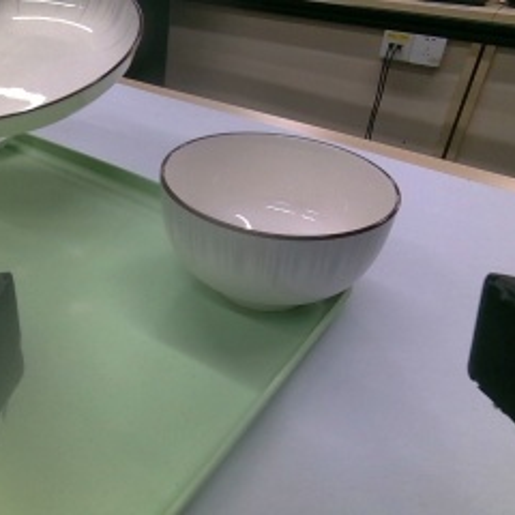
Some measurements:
The camera's distance to the bowl at pixel x=280, y=215 comes out to 0.283 meters.
The breadth of the bowl at pixel x=280, y=215 is about 0.099 meters.
